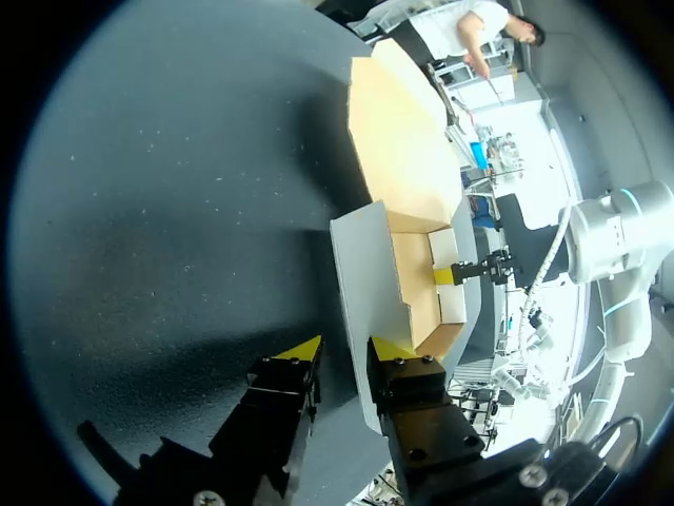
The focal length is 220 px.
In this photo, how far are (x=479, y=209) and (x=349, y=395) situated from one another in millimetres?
4235

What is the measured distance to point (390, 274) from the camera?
11.3 cm

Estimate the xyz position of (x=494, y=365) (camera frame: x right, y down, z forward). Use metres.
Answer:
(1.252, 0.886, 1.419)

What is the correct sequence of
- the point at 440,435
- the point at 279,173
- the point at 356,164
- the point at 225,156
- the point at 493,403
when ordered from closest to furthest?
the point at 440,435 → the point at 225,156 → the point at 279,173 → the point at 356,164 → the point at 493,403

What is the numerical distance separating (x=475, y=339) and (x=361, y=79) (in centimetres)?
129.3

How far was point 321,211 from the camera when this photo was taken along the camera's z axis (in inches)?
6.23

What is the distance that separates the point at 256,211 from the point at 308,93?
13.5cm

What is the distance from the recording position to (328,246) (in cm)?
15.9

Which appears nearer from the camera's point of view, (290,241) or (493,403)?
(290,241)

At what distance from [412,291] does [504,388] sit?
70.93 inches

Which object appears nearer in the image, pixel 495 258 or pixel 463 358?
pixel 495 258

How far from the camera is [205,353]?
0.288 feet

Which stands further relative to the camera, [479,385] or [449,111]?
[479,385]

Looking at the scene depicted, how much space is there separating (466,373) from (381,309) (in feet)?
6.516

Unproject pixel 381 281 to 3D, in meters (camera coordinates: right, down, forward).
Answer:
(0.018, 0.011, 0.114)

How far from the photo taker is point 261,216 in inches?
4.82

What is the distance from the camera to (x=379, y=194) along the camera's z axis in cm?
14.3

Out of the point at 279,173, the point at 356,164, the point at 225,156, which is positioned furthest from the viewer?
the point at 356,164

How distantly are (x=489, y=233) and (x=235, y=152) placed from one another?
50.08 inches

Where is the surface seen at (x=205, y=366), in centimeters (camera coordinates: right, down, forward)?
(-7.1, 5.3, 8.6)

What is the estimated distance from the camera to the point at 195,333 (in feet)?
0.282

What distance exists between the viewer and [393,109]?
0.472ft

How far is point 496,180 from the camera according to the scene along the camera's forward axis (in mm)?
3413
